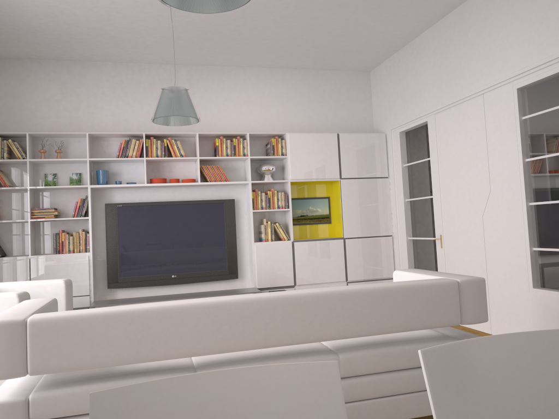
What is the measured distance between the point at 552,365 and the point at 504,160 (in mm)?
3959

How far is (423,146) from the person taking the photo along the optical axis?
22.7ft

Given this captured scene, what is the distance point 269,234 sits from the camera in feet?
21.2

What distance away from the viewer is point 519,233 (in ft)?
14.8

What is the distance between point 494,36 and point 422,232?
2.93 meters

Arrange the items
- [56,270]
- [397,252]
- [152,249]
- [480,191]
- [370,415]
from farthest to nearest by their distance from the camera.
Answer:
[397,252], [152,249], [56,270], [480,191], [370,415]

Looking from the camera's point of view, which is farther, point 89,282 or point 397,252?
point 397,252

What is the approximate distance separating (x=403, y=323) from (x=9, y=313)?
2.02 metres

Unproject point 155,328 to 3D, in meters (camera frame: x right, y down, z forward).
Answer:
(-0.60, 0.62, 2.32)

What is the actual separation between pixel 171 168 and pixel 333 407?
5.76m

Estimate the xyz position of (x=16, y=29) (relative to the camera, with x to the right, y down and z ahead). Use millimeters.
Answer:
(-2873, -1851, 5279)

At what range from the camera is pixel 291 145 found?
21.6 feet

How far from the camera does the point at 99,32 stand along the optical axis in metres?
5.46

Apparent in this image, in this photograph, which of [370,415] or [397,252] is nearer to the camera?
[370,415]

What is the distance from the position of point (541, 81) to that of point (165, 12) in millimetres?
3701

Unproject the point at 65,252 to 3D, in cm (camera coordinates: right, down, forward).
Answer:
(-258, 64, 582)

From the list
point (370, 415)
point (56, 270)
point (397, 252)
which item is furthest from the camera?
point (397, 252)

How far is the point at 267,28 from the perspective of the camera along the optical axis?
5577mm

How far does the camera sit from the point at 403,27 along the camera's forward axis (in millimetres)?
5745

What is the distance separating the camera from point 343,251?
666 cm

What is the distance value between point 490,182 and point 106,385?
4070 mm

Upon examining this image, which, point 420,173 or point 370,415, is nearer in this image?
point 370,415

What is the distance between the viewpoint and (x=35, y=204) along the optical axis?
598cm
